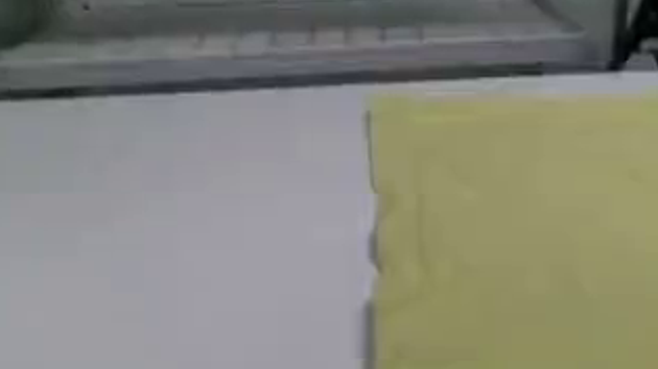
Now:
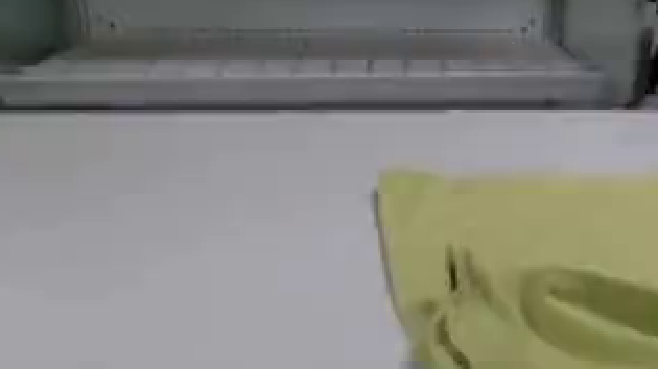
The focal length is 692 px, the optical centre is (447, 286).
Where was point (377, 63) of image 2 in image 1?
[355, 33]
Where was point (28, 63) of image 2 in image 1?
[0, 48]
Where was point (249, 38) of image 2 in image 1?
[226, 12]
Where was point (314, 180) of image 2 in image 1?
[287, 159]
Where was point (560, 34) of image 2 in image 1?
out of view
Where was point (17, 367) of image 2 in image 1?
out of view
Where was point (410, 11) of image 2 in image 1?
out of view
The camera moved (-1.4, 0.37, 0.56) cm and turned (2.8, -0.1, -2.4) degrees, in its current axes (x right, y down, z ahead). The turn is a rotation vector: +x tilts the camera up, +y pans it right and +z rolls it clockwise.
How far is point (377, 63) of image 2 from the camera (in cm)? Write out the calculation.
Same point in image 1: (355, 33)
Lens distortion: small
Corrected for the turn = (355, 33) rotated by (-2.8, 0.1, 2.4) degrees = (368, 67)
Shift in x = 368 - 377 = -9 px, too small to triangulate
Depth by eye ≈ 111.0 cm
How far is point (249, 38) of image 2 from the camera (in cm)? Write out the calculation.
Same point in image 1: (226, 12)
Lens distortion: small
Corrected for the turn = (226, 12) rotated by (-2.8, 0.1, 2.4) degrees = (242, 42)
Shift in x = 242 - 249 = -7 px, too small to triangulate
Depth by eye ≈ 126.3 cm
